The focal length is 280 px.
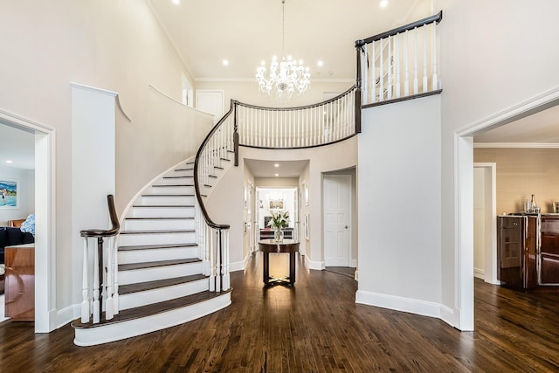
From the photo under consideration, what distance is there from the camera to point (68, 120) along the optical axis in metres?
3.23

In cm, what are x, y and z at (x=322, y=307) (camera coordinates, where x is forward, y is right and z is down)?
(381, 58, 163)

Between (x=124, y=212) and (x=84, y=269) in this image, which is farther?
(x=124, y=212)

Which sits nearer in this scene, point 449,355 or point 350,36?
point 449,355

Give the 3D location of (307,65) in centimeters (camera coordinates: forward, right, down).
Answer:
(766, 77, -328)

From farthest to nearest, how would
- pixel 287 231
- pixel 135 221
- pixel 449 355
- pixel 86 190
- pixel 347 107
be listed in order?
pixel 287 231 → pixel 347 107 → pixel 135 221 → pixel 86 190 → pixel 449 355

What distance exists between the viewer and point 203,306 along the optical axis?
137 inches

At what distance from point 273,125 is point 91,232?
4.79 m

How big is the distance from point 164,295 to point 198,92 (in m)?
6.65

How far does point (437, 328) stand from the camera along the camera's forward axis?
315 centimetres

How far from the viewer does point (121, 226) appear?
167 inches

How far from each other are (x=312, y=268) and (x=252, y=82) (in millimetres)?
5650

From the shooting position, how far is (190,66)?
25.7 feet

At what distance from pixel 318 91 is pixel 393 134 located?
5.28m

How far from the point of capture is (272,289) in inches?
185

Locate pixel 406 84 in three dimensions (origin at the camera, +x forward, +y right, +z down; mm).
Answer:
(3707, 1661, -1336)

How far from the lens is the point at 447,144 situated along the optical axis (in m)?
3.38

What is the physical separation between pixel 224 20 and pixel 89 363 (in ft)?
19.5

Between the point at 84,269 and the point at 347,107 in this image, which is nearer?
the point at 84,269

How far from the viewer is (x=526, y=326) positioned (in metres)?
3.22

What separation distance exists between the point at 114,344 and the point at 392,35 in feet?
15.9

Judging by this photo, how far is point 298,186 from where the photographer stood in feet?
30.6

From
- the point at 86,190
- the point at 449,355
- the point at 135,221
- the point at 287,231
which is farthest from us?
the point at 287,231
